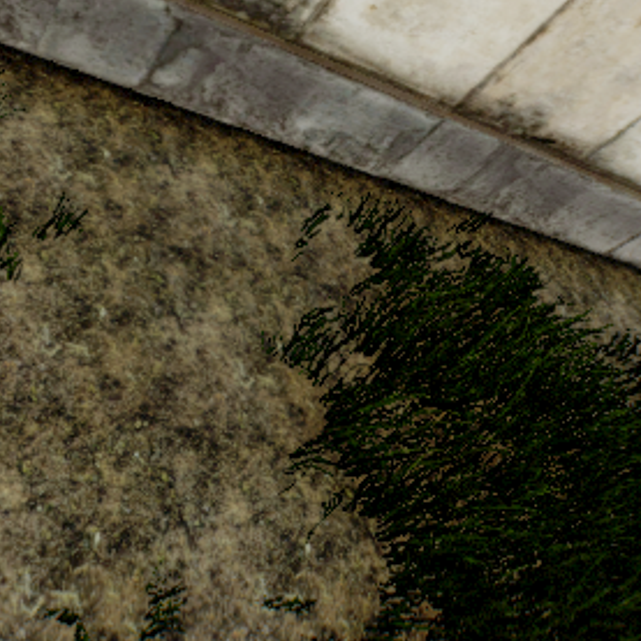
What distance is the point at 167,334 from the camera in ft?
11.8

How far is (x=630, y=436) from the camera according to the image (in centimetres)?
521

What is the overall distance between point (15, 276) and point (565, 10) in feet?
10.7

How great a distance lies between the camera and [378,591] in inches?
144

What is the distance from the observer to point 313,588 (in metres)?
3.45

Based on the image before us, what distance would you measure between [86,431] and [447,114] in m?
2.94

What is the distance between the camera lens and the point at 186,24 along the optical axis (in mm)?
3674

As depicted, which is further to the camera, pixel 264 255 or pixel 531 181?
pixel 531 181

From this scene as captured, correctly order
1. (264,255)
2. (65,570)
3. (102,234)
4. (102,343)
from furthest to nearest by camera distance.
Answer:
(264,255)
(102,234)
(102,343)
(65,570)

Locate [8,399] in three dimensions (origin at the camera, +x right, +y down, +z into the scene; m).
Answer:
(-1.27, 0.31, 2.96)

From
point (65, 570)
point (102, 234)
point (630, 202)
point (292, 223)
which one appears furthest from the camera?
point (630, 202)

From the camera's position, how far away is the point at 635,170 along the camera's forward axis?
218 inches

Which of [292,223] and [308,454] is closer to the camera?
[308,454]

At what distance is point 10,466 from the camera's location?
113 inches

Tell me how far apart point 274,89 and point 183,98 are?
53cm

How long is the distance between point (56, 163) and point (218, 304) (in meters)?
1.12

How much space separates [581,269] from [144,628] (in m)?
4.84

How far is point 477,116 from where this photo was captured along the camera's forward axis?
15.6ft

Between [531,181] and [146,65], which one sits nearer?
[146,65]

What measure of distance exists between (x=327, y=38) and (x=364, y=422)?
2.07m

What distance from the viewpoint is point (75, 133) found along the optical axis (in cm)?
382

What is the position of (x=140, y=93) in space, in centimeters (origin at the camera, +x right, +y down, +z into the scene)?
(-110, -138, 427)

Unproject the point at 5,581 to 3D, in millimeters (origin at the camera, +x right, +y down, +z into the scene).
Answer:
(-1121, 905, 2682)
